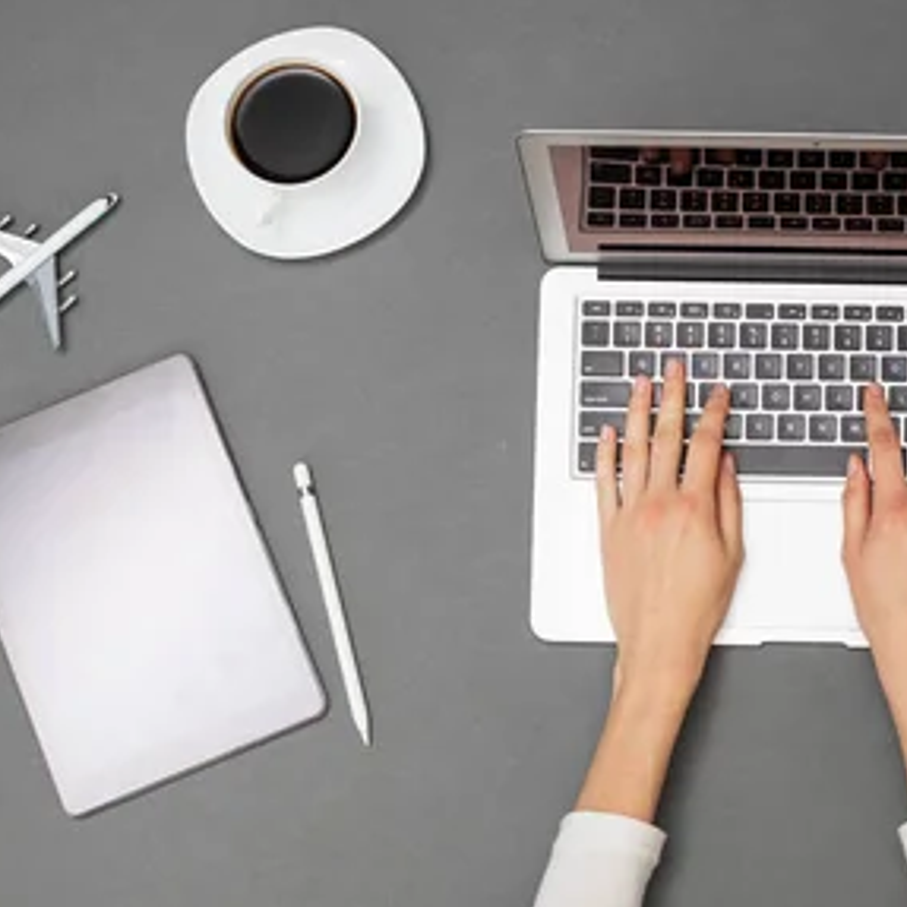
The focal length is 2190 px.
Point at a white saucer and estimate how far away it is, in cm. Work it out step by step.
Location: (333, 191)
Edge pixels: (203, 203), (412, 99)
Size in pixels = sqrt((412 - 203)^2 + (203 - 99)^2) = 233 px
Real size ≈ 14.2 cm
Distance from the camera = focal length * real size / size in pixels = 2190 * 14.2 / 233 = 133.5 cm
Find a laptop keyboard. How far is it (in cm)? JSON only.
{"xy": [810, 374], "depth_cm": 132.7}
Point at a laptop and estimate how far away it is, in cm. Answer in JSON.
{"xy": [810, 342], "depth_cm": 132.6}
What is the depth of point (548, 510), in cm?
131.9
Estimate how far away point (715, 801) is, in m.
1.298
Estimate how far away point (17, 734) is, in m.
1.306
